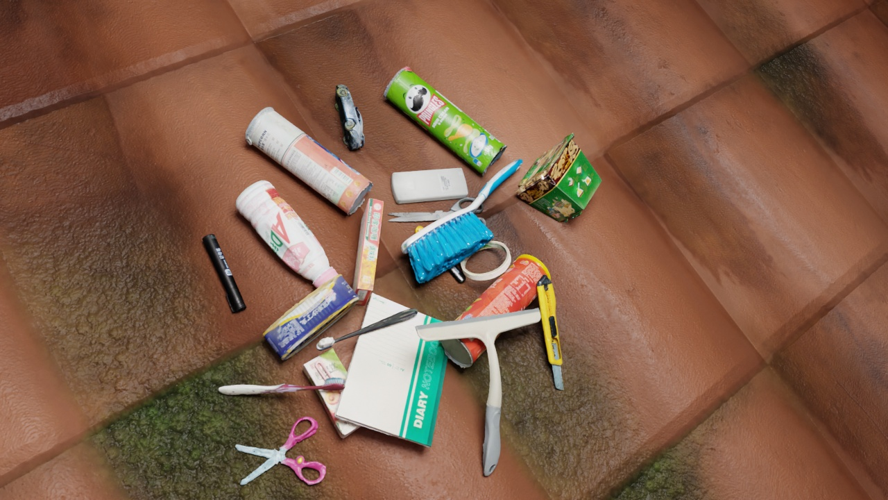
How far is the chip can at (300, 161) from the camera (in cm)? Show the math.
Opposite edges: (251, 119), (362, 202)
True size parallel to the image plane ≈ 23.1 cm
Size in the image = √((362 - 251)² + (202 - 119)²) = 139 px
Focal length ≈ 640 px
Depth = focal length · true size / size in the image = 640 · 23.1 / 139 = 106.4 cm
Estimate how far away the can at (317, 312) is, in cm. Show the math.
Opposite edges: (271, 348), (350, 285)
True size parallel to the image plane ≈ 15.1 cm
Size in the image = √((350 - 271)² + (348 - 285)²) = 101 px
Depth = focal length · true size / size in the image = 640 · 15.1 / 101 = 95.7 cm
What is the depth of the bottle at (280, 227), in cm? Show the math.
Opposite edges: (247, 187), (326, 281)
True size parallel to the image plane ≈ 19.6 cm
Size in the image = √((326 - 247)² + (281 - 187)²) = 123 px
Depth = focal length · true size / size in the image = 640 · 19.6 / 123 = 102.0 cm
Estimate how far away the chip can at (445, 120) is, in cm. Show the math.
Opposite edges: (391, 79), (495, 162)
True size parallel to the image plane ≈ 24.2 cm
Size in the image = √((495 - 391)² + (162 - 79)²) = 133 px
Depth = focal length · true size / size in the image = 640 · 24.2 / 133 = 116.5 cm
